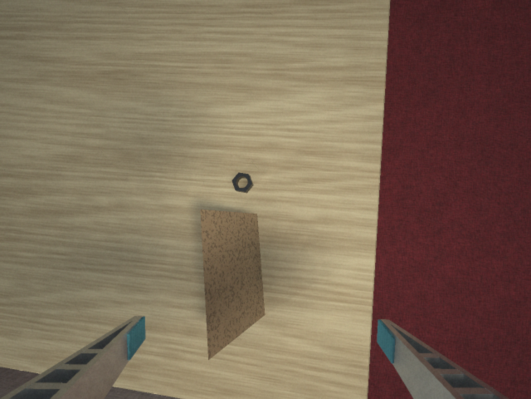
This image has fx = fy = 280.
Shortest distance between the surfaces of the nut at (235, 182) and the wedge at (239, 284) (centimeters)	3.1
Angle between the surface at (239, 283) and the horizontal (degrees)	75
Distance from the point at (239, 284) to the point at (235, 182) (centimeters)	14.1
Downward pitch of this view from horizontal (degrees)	81
